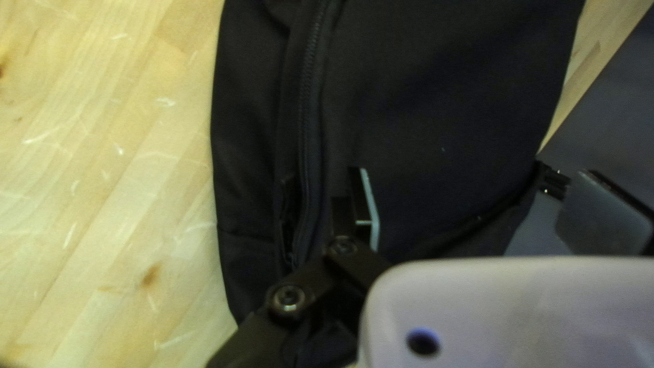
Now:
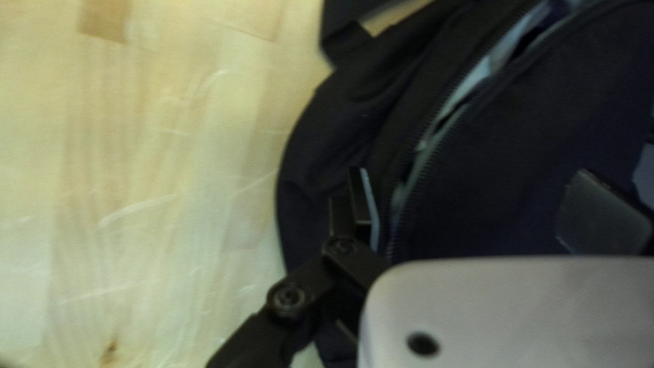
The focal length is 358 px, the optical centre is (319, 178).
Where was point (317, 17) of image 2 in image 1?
out of view
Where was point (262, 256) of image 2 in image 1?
[192, 73]
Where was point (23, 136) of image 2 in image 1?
out of view
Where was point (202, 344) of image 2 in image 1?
[94, 142]
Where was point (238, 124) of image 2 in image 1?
out of view
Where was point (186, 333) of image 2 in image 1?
[82, 113]
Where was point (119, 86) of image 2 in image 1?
out of view
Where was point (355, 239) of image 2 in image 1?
on the gripper
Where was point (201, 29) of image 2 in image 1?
out of view
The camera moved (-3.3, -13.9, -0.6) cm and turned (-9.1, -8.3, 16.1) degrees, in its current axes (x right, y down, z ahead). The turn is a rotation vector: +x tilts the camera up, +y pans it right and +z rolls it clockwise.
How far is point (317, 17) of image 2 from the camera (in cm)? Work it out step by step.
Same point in image 1: out of view, so can't triangulate
Depth by eye ≈ 19.2 cm
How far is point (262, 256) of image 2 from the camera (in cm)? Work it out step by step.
Same point in image 1: (192, 73)
Lens distortion: small
Without the rotation = (192, 73) rotated by (9.1, 8.3, -16.1) degrees = (211, 48)
Parallax in y = 48 − 256 = -208 px
Pixels from centre = 48 − 178 = -130 px
Depth = (focal length × move down − pixels from centre × move ahead) / parallax = (358 × (-13.9) − (-130) × (-0.6)) / (-208) = (-4976.2 − 78) / (-208) = -5054.2 / (-208) = 24.3 cm
